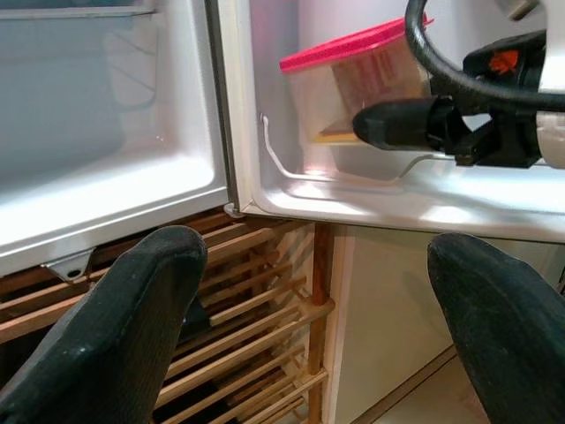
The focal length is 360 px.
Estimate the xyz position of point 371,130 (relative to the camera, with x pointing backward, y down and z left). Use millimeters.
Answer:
(-225, -52, -52)

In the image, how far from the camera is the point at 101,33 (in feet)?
1.467

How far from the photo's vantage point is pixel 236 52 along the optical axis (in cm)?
25.6

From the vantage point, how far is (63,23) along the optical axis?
421 mm

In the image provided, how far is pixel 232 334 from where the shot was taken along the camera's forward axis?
1.704 feet

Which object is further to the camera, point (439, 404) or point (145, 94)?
point (439, 404)

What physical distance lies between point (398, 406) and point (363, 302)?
452 mm

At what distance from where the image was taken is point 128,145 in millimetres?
513

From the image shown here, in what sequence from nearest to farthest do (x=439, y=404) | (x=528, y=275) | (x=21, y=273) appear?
(x=528, y=275) → (x=21, y=273) → (x=439, y=404)

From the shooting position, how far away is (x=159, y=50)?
440mm

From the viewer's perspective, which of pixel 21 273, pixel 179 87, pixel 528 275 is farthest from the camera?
pixel 179 87

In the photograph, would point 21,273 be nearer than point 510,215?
No

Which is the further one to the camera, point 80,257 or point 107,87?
point 107,87

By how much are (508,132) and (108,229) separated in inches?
13.75

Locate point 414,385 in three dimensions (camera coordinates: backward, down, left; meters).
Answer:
(-0.874, 0.414, -0.307)

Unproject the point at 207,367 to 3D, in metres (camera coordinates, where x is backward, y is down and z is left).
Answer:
(-0.471, 0.200, 0.105)

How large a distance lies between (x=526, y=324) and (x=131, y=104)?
1.764ft

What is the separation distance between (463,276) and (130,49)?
0.516m

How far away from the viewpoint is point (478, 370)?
77 mm

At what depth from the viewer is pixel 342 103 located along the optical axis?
0.800 feet

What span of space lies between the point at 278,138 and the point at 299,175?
1.43 inches

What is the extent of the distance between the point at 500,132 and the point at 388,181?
0.136m

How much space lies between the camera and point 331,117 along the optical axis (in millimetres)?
258
